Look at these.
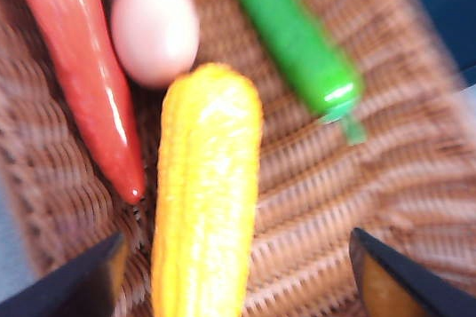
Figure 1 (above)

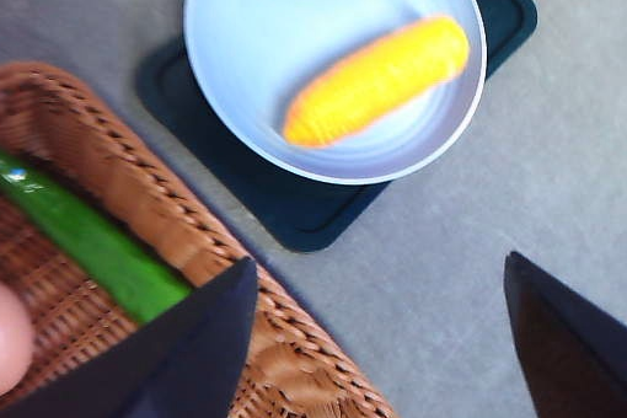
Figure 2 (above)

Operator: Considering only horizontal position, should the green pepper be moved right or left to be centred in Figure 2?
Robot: right
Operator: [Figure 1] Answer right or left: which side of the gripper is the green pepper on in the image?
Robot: right
